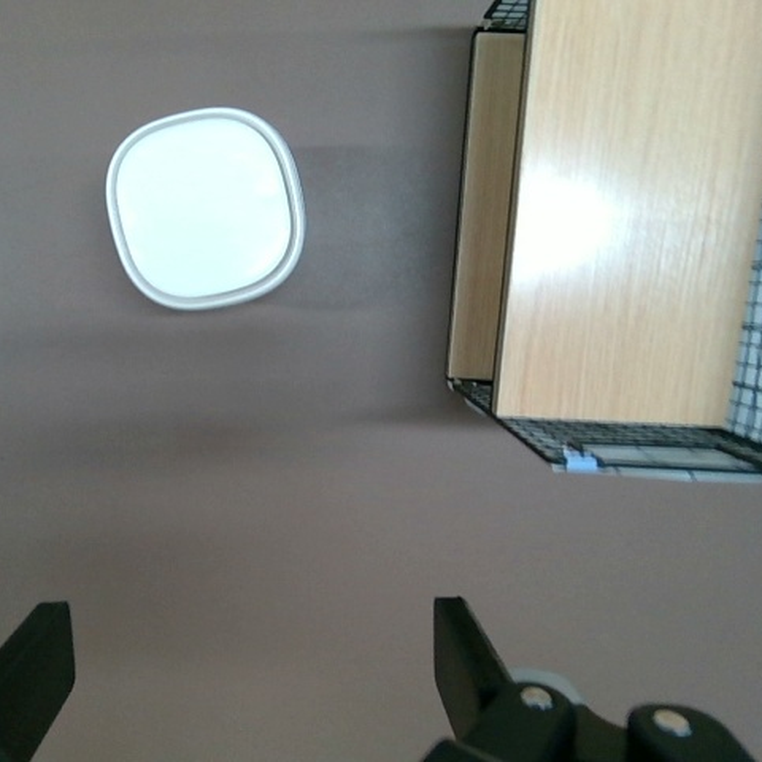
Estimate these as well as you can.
Please report the distance between the lens and the trash can. Give it in cm.
41.0 centimeters.
Q: in the gripper's frame, how should the end effector translate to align with the trash can? Give it in cm.
Roughly 5.3 centimeters left and 13.7 centimeters up.
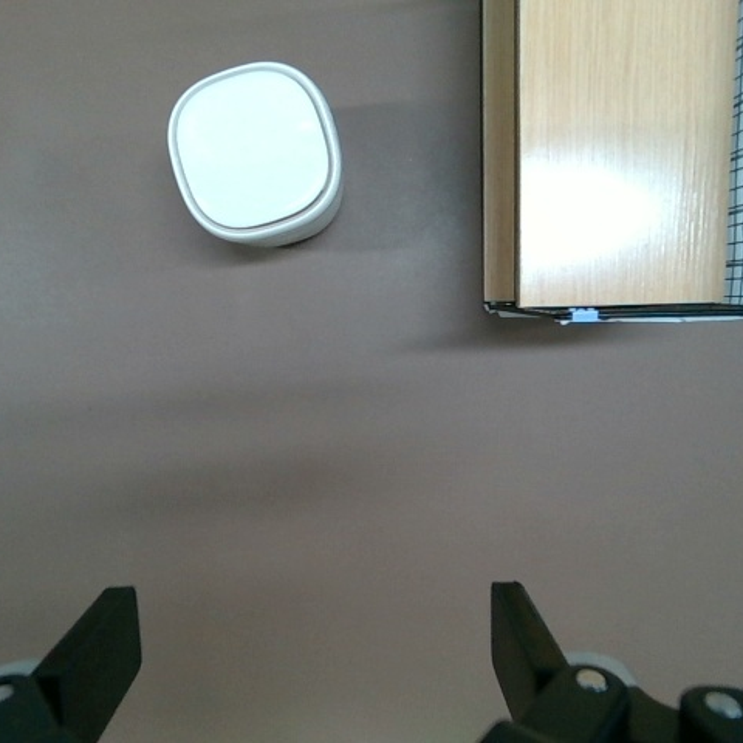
Please report the distance between the lens and the trash can. Give it in cm.
46.4 centimeters.
Q: in the gripper's frame, how should the end effector translate to align with the wooden box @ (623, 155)? Give it in cm.
Roughly 20.1 centimeters right and 17.5 centimeters up.
